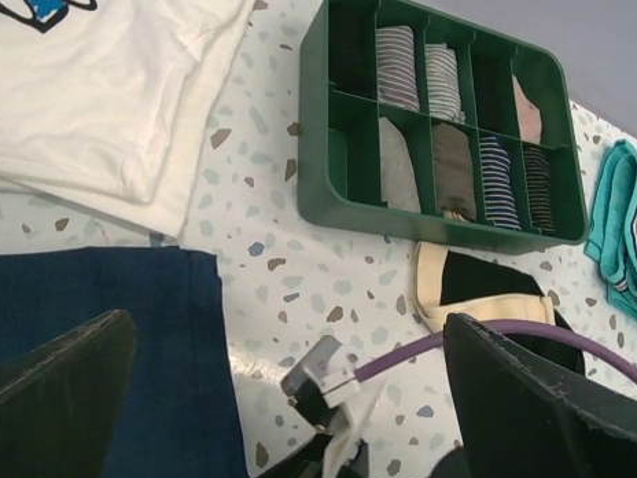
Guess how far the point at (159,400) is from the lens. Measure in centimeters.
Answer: 40.8 cm.
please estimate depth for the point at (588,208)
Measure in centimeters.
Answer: 69.3 cm.
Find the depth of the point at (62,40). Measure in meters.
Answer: 0.448 m.
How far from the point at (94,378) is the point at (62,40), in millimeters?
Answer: 418 mm.
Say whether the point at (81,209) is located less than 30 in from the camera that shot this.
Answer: Yes.
